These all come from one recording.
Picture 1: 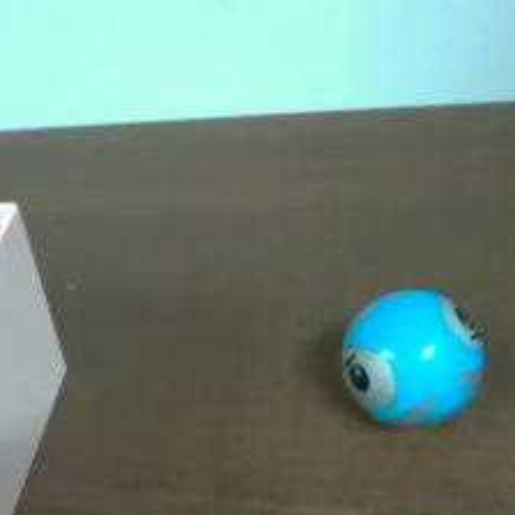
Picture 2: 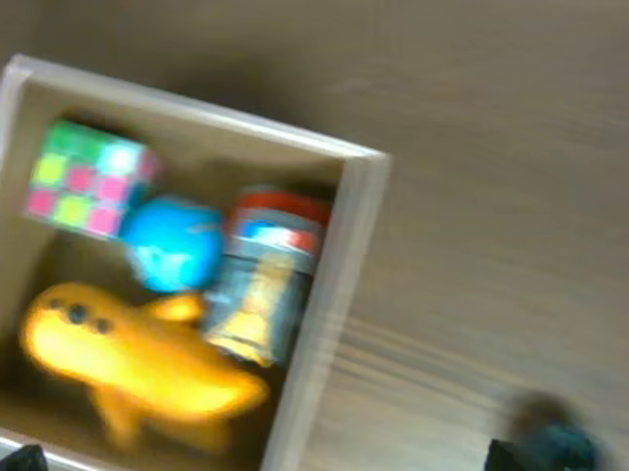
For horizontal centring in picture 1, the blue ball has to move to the left.
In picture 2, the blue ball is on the left.
